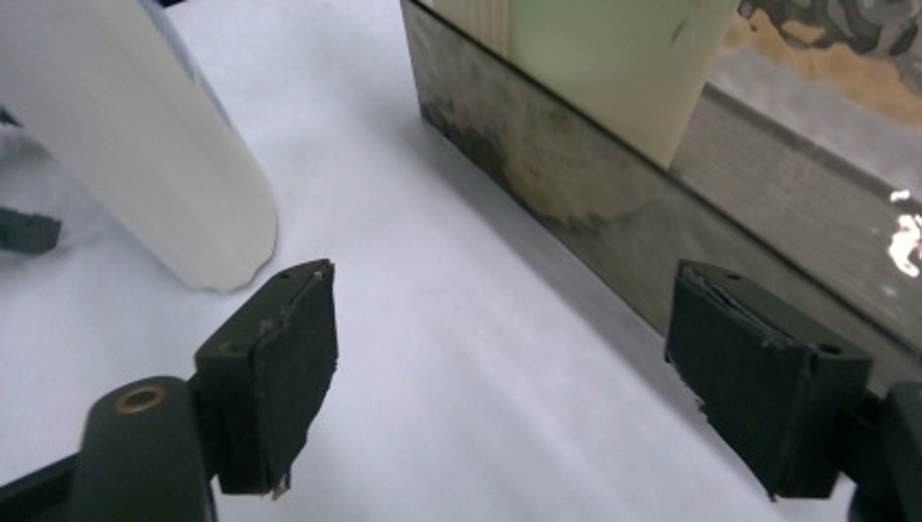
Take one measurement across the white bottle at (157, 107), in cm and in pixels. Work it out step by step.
Actual size ~ 5.7 cm
Edge pixels: (84, 182), (197, 67)
Size in pixels = sqrt((197 - 84)**2 + (182 - 67)**2) = 161 px
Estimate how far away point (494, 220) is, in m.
0.235
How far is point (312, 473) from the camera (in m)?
0.176
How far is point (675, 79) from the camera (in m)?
0.150
